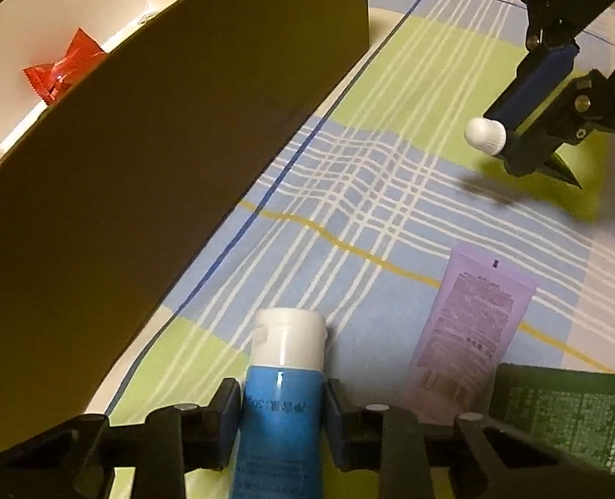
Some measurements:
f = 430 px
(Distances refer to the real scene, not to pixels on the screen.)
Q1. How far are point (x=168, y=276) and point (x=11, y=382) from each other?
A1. Roughly 0.091 m.

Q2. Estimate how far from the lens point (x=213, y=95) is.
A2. Roughly 0.172 m.

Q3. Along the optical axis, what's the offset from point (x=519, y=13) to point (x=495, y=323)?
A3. Roughly -0.137 m.

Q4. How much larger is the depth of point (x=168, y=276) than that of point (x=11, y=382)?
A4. Roughly 0.069 m.

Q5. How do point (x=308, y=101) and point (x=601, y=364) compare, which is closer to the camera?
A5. Point (x=601, y=364).

